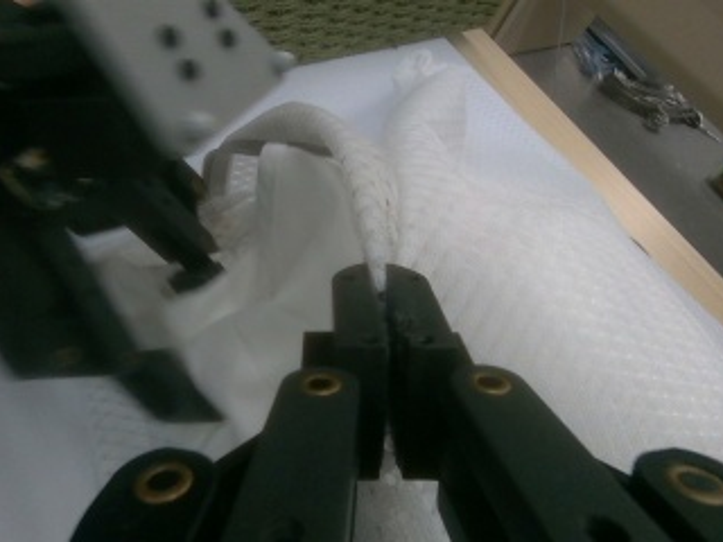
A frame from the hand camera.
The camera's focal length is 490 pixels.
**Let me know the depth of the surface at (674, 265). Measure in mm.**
The depth is 426 mm.

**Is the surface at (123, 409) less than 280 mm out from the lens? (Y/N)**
Y

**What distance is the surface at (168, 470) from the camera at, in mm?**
Approximately 56 mm.

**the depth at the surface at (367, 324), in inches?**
It's 3.4 in away.

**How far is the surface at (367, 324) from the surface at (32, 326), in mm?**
I get 107 mm.

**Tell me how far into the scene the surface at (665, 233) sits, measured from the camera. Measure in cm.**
44.9 cm from the camera.

